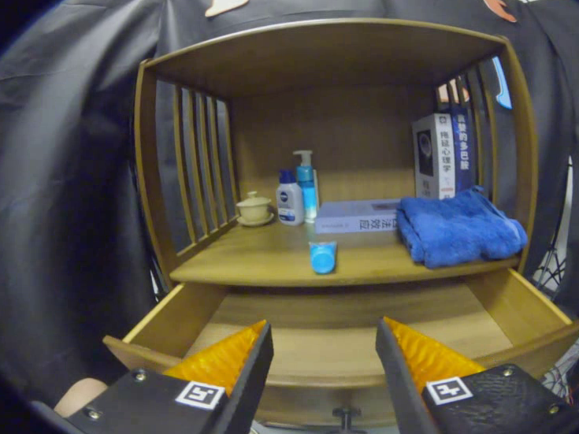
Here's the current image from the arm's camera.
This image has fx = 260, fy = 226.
The camera is separated from the small blue tube at (322, 257) by twelve inches.
The camera is separated from the pulled-out drawer at (336, 342) by thirteen inches.
The camera is separated from the countertop at (257, 260) by sixteen inches.
The camera is separated from the folded blue towel at (458, 229) by eleven inches.
The camera is separated from the lidded cup at (254, 209) by twenty-three inches.
The camera is separated from the spot at (245, 379) by three inches.
Looking through the camera, the spot at (239, 383) is about three inches away.
In this image, the depth of the spot at (317, 114) is roughly twenty-three inches.
